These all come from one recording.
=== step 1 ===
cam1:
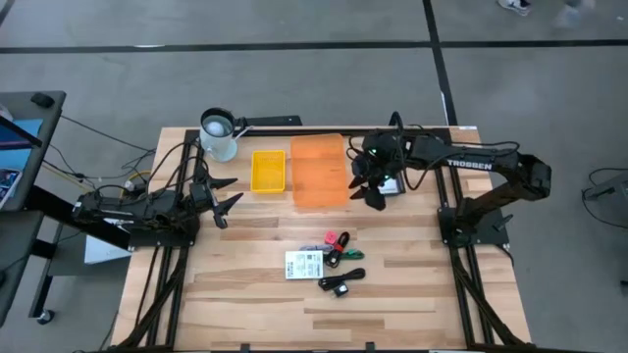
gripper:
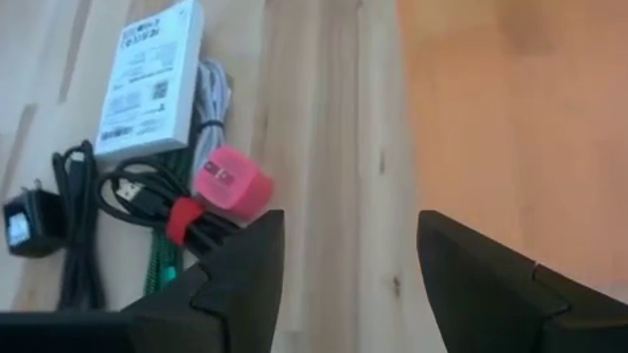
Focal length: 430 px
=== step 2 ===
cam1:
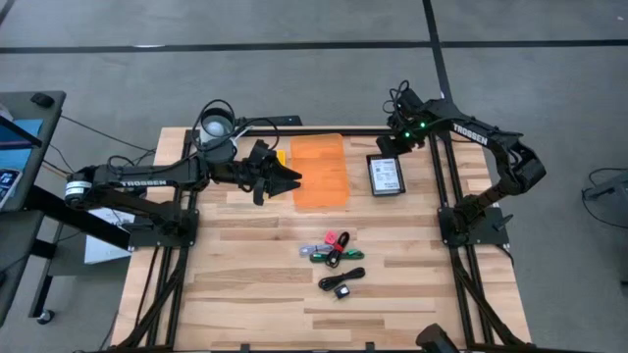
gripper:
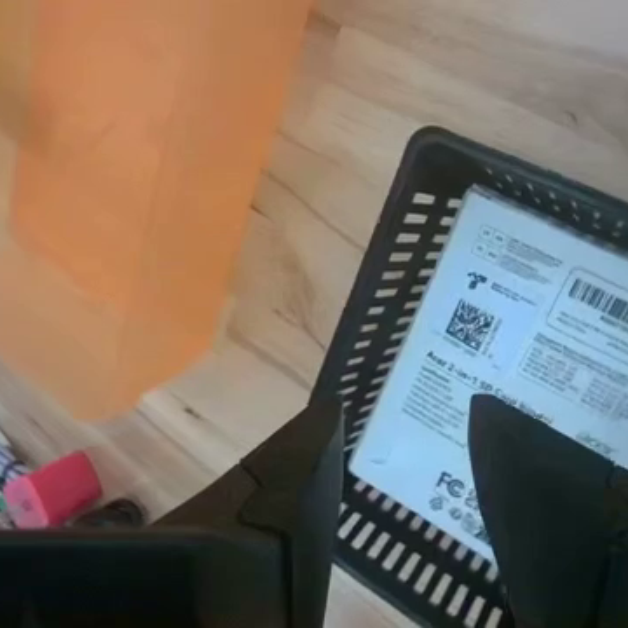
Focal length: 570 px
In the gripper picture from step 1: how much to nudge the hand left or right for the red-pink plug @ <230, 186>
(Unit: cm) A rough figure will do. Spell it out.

six centimetres left

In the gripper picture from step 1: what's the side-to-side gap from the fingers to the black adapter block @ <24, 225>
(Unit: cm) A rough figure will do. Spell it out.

twenty-one centimetres left

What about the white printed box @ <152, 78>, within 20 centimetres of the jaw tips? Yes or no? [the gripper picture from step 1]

no

